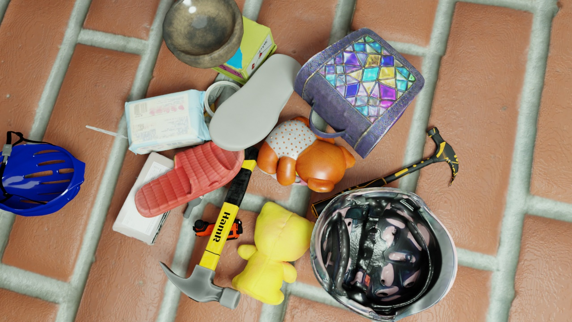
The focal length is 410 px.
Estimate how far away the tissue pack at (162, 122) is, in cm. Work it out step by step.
Edge pixels: (127, 129), (204, 116)
Physical span across the view ≈ 16.8 cm
Apparent span = √((204 - 127)² + (129 - 116)²) = 78 px
Distance = focal length × physical span / apparent span = 410 × 16.8 / 78 = 88.3 cm
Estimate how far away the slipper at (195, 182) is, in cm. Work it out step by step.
Edge pixels: (134, 200), (244, 150)
Physical span across the view ≈ 24.0 cm
Apparent span = √((244 - 134)² + (200 - 150)²) = 121 px
Distance = focal length × physical span / apparent span = 410 × 24.0 / 121 = 81.3 cm
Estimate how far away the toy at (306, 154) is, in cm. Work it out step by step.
Edge pixels: (270, 132), (336, 184)
Physical span across the view ≈ 17.1 cm
Apparent span = √((336 - 270)² + (184 - 132)²) = 84 px
Distance = focal length × physical span / apparent span = 410 × 17.1 / 84 = 83.5 cm
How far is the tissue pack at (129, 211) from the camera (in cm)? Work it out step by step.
Edge pixels: (170, 159), (132, 237)
Physical span across the view ≈ 18.8 cm
Apparent span = √((170 - 132)² + (237 - 159)²) = 87 px
Distance = focal length × physical span / apparent span = 410 × 18.8 / 87 = 88.6 cm
